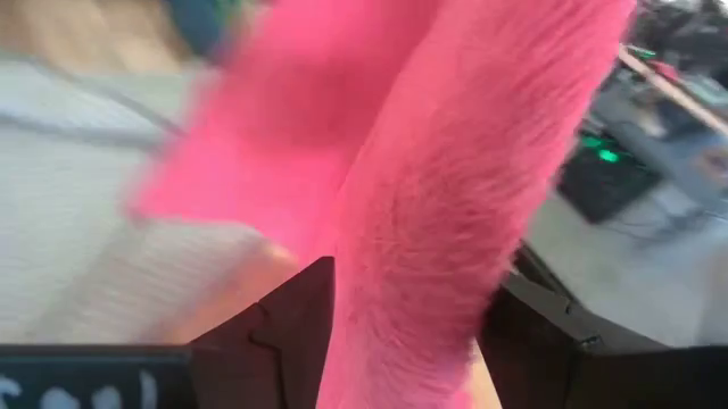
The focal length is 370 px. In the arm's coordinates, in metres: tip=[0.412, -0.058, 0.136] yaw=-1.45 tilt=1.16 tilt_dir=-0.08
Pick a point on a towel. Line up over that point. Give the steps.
Towel: at (456, 170)
Where the gripper would land: (401, 269)
Offset right in the picture: about -0.008 m (as if seen from straight overhead; perspective puts the point's pixel right of the landing spot)
Offset up in the picture: about -0.001 m
Picture right, in the arm's axes = (cos(yaw), sin(yaw)) = (cos(-1.45), sin(-1.45)) = (0.121, -0.993)
Picture up, in the arm's axes = (-sin(yaw), cos(yaw)) = (0.993, 0.121)
Move = offset right * picture right + offset up * picture up = -0.008 * (0.121, -0.993) + (-0.001) * (0.993, 0.121) = (-0.002, 0.008) m
New position = tip + move = (0.412, -0.058) + (-0.002, 0.008) = (0.410, -0.050) m
Length of the move = sqrt((-0.002)^2 + 0.008^2) = 0.008 m
Already lined up (within 0.02 m)? 0.008 < 0.02, so yes
